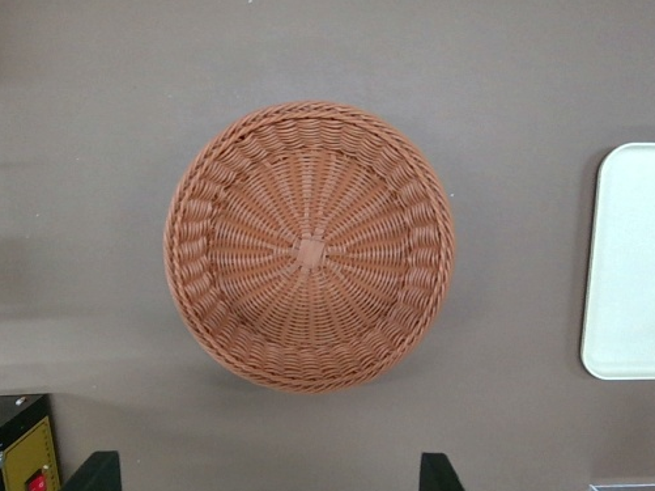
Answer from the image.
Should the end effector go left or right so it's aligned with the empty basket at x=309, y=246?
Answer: right
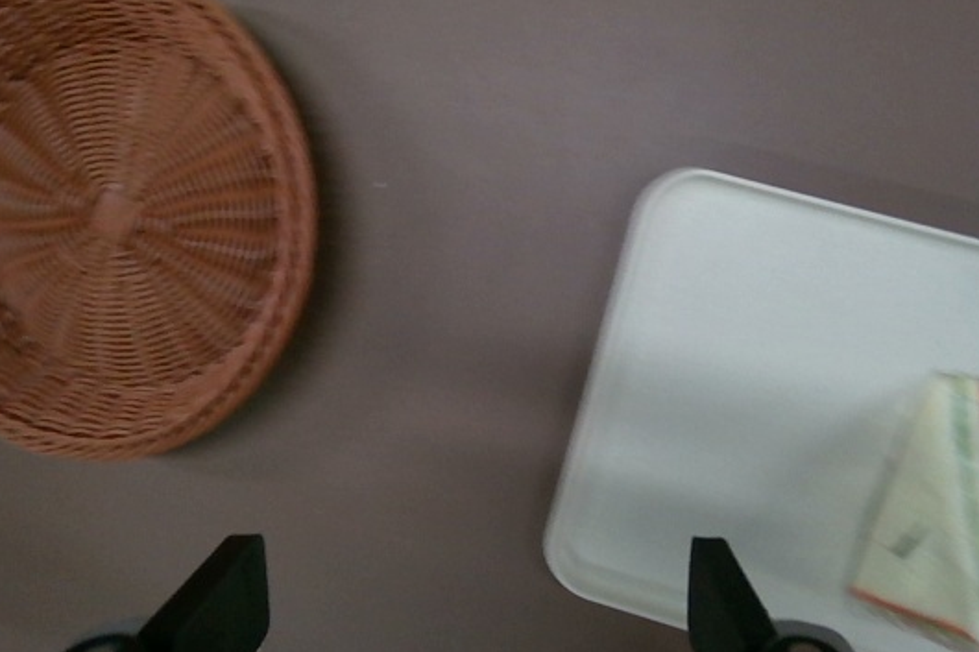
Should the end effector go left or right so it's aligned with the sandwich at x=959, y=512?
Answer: right
